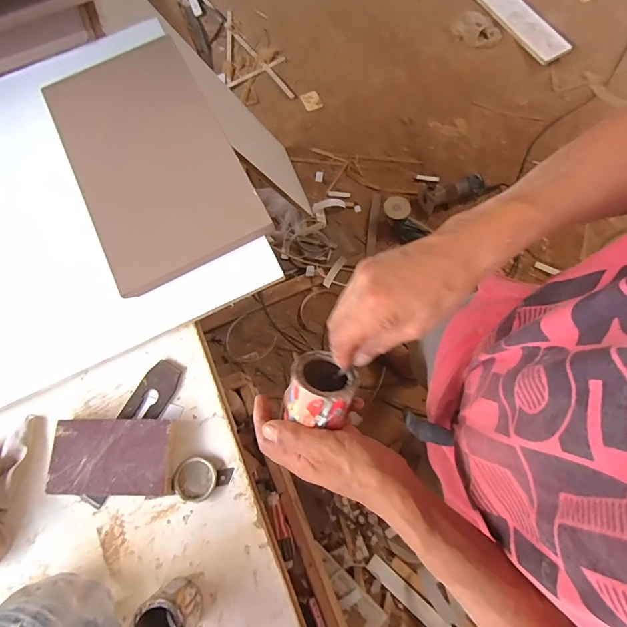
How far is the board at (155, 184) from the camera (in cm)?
55.6
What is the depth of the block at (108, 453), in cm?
45.3
